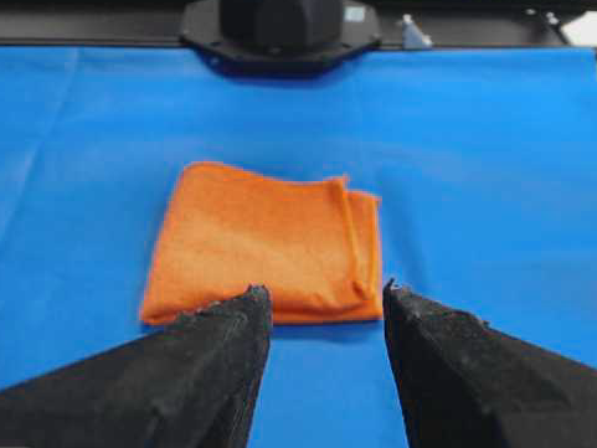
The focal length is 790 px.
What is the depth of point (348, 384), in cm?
46.3
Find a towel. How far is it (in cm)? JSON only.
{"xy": [263, 242], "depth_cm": 54.0}
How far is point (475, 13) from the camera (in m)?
0.941
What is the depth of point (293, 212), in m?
0.577
